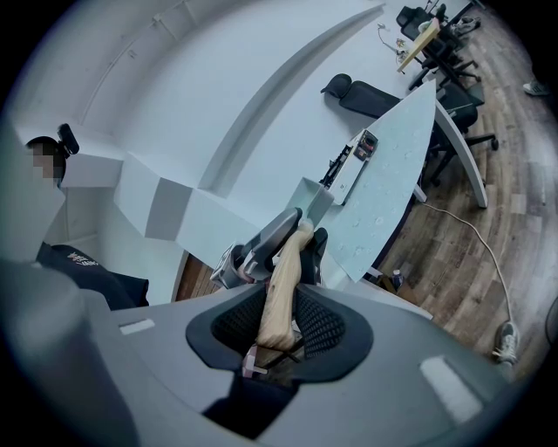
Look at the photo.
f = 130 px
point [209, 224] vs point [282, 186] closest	Point [209, 224].
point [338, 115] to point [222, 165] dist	92.9 centimeters.
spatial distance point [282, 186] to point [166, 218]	78.2 centimeters.
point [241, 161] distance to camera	85.1 centimeters.
